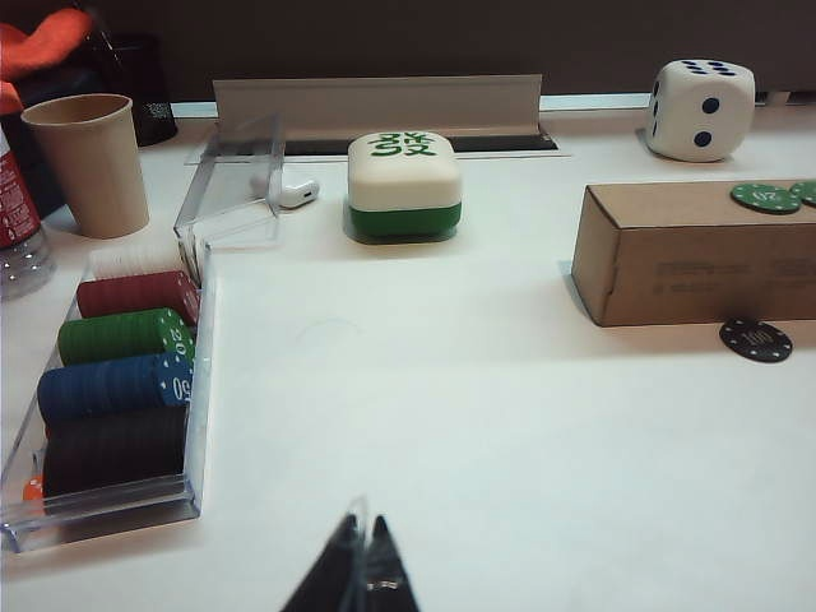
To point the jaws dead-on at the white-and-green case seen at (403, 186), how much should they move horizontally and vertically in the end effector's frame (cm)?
Left: 0.5 cm, down: 4.6 cm.

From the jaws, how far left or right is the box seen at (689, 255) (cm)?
Right: 16.1 cm.

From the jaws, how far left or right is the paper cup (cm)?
Left: 22.9 cm.

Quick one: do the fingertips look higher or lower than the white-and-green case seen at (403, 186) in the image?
Lower.

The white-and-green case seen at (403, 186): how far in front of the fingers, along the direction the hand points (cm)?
34.2 cm.

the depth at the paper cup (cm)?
41.5 cm.

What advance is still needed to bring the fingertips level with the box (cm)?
24.2 cm.

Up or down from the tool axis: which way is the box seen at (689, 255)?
Down.

